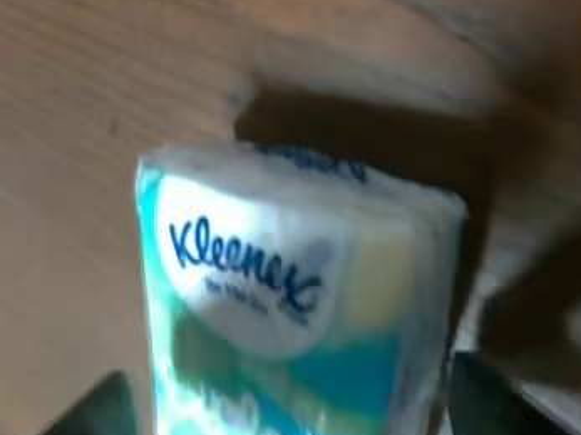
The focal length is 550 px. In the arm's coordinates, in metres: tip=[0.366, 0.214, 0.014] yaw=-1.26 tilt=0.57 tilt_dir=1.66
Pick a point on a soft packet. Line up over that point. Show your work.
Soft packet: pixel (302, 245)
Spot straight below the gripper: (275, 408)
Offset right in the picture ≈ 0.008 m
Offset up in the picture ≈ 0.035 m
Picture right, in the arm's axes = (cos(yaw), sin(yaw)) = (cos(-1.26), sin(-1.26)) = (0.306, -0.952)
Picture up, in the arm's axes = (-sin(yaw), cos(yaw)) = (0.952, 0.306)
Move = offset right × picture right + offset up × picture up = 0.008 × (0.306, -0.952) + 0.035 × (0.952, 0.306) = (0.036, 0.003) m
Goal = tip + move = (0.366, 0.214) + (0.036, 0.003) = (0.402, 0.217) m
Distance to move = √(0.036² + 0.003²) = 0.036 m
Lined up to begin with (within 0.02 m)? 0.036 ≥ 0.02, so no
